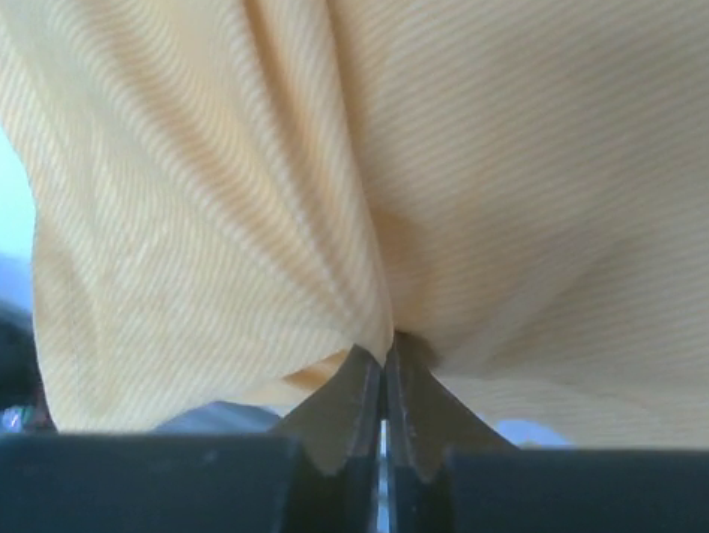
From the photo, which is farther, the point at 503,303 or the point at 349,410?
the point at 503,303

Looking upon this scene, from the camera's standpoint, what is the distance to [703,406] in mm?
134

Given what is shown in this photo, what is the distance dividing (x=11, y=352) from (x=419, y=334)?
0.511m

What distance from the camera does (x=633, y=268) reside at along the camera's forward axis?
12.4cm

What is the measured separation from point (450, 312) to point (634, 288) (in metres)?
0.042

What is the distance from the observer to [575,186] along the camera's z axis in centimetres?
11.8

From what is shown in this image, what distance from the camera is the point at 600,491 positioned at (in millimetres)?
31

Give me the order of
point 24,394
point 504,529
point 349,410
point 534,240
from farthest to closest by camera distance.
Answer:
point 24,394
point 534,240
point 349,410
point 504,529

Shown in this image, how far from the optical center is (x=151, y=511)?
0.032 m

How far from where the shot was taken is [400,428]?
0.283 ft

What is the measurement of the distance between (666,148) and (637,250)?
23mm

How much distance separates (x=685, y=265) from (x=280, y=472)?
112mm

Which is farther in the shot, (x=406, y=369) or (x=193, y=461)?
(x=406, y=369)

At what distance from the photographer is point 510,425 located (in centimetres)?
15.4

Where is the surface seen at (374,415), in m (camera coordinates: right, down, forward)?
(0.003, 0.023, 0.088)

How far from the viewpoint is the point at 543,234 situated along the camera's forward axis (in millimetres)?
124

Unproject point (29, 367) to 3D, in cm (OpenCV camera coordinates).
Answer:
(-29.3, 9.1, 54.0)
